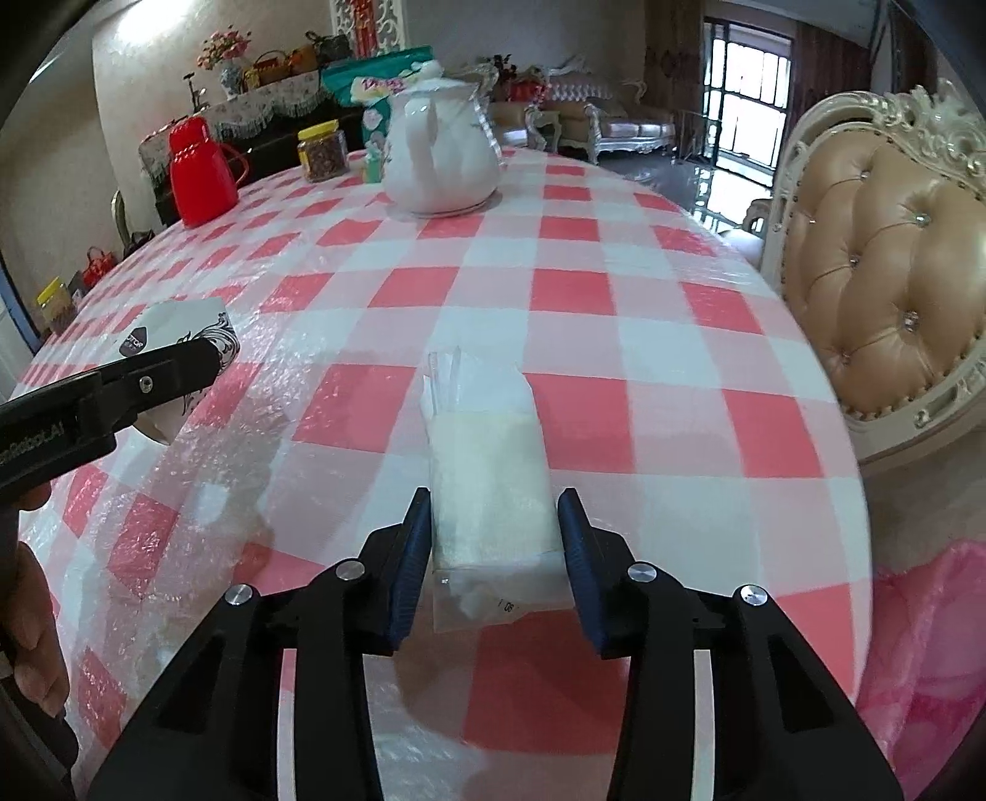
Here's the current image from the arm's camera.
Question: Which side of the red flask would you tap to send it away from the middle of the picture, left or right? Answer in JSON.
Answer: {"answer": "right"}

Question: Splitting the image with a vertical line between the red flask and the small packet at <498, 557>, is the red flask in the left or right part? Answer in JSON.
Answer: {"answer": "left"}

